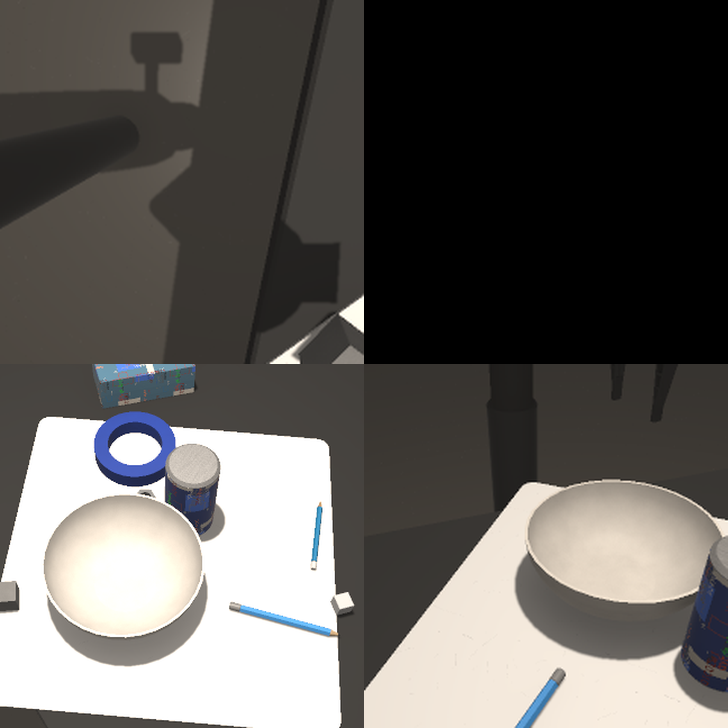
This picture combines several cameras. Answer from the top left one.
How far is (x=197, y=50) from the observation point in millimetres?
996

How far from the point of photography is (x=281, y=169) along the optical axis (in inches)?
40.04

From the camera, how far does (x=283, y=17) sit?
3.144 ft

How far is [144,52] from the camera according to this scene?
1013mm

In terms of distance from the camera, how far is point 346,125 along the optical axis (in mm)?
176

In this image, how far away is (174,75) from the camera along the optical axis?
3.322ft

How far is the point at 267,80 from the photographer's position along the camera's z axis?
0.986m
